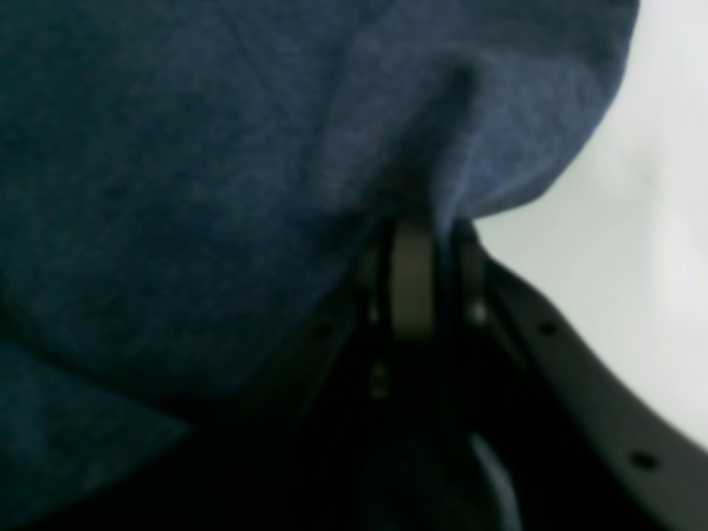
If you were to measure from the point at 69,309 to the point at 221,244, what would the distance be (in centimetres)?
3.9

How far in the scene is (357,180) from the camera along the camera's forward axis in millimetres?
130

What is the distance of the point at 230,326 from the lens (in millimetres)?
131

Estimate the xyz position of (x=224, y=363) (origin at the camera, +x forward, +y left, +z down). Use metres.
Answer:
(0.130, 0.031, 0.024)

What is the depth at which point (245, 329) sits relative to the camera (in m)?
0.131

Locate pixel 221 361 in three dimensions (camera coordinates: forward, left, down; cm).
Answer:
(13.0, 3.2, 2.4)

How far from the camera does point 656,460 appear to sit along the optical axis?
5.3 cm

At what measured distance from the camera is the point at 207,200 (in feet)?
0.449

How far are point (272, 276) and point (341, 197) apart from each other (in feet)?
0.086

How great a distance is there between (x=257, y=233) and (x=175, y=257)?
21mm

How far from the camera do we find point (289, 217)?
0.133 meters

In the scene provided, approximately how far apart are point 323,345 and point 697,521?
0.055 metres

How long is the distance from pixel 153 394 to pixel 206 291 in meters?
0.028

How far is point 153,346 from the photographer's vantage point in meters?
0.132

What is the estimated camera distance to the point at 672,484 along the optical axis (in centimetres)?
4.9

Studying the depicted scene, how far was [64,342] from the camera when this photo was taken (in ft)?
0.441

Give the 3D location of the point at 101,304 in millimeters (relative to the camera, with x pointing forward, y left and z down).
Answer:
(134, 60, 10)
